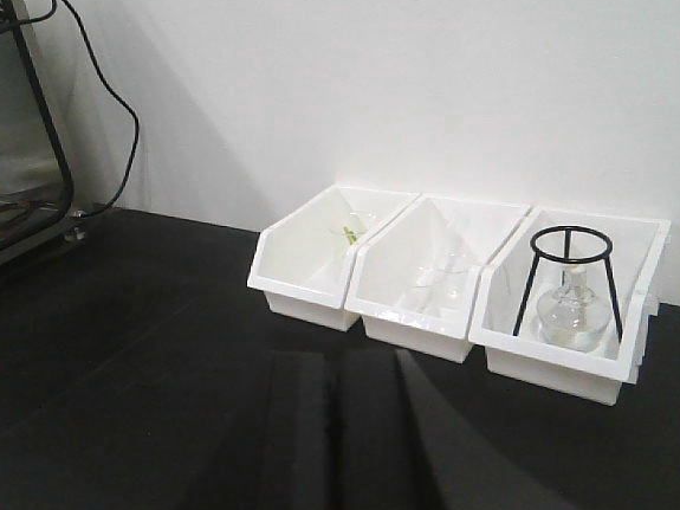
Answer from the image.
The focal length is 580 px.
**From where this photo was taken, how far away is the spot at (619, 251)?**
I'd estimate 69.2 cm.

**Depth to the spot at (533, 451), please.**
Somewhere near 55.8 cm.

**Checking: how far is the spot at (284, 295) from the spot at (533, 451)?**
Approximately 35.2 cm.

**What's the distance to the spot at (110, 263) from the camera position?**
105.6 cm from the camera.

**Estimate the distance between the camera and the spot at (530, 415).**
59.7 cm.

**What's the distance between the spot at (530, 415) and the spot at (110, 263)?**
Estimated: 77.6 cm.

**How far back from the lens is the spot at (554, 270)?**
Around 64.6 cm.

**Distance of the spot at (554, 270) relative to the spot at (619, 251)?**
Looks like 10.5 cm.

